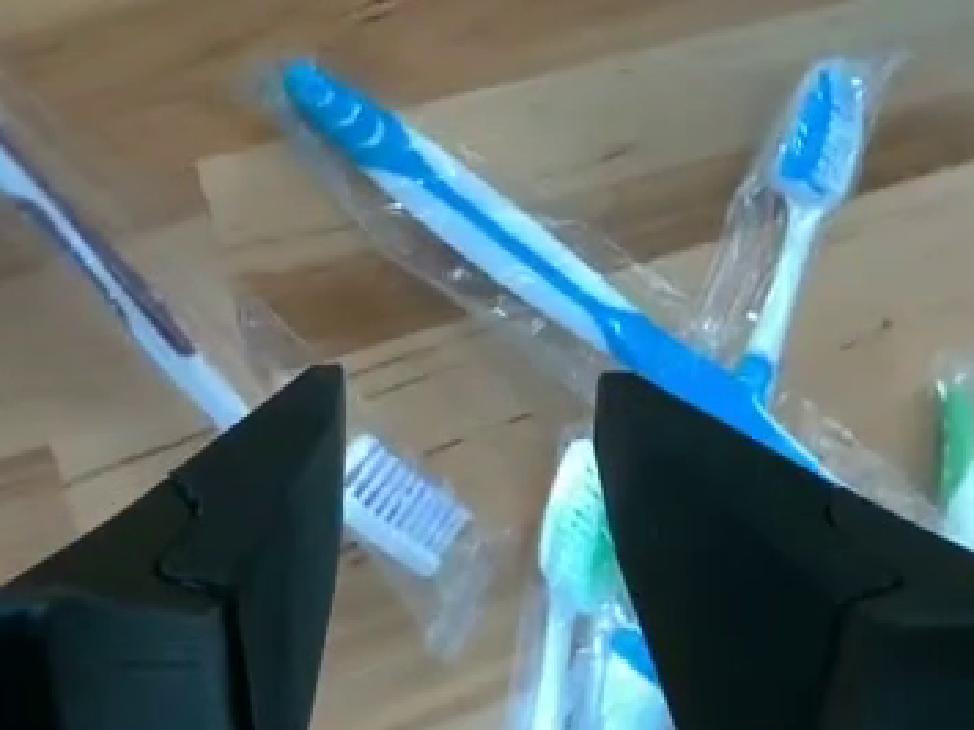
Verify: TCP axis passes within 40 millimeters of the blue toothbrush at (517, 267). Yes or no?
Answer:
Yes
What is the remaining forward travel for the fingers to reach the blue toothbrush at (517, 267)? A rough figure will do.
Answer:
About 0.07 meters
